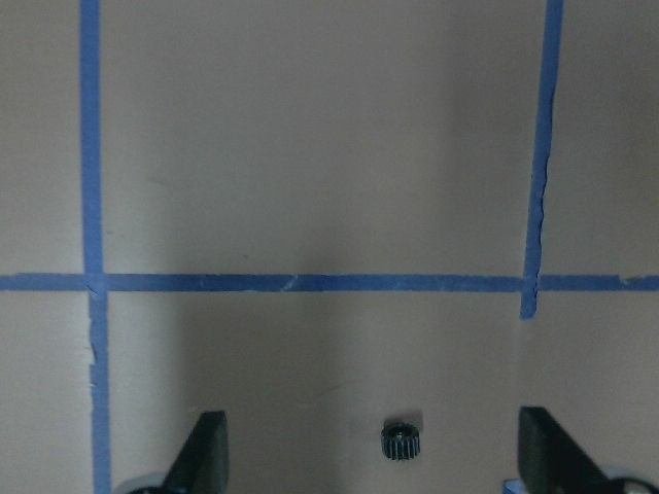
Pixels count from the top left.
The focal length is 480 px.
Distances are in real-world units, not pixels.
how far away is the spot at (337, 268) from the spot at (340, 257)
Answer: As the crow flies, the spot at (340, 257) to the spot at (337, 268) is 0.6 centimeters.
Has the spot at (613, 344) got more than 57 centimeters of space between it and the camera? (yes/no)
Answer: No.
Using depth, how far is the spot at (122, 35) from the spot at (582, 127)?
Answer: Measured in 3D, the distance from the spot at (122, 35) to the spot at (582, 127) is 24.5 centimeters.
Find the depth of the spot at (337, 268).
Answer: In this image, the depth of the spot at (337, 268) is roughly 26.1 centimeters.
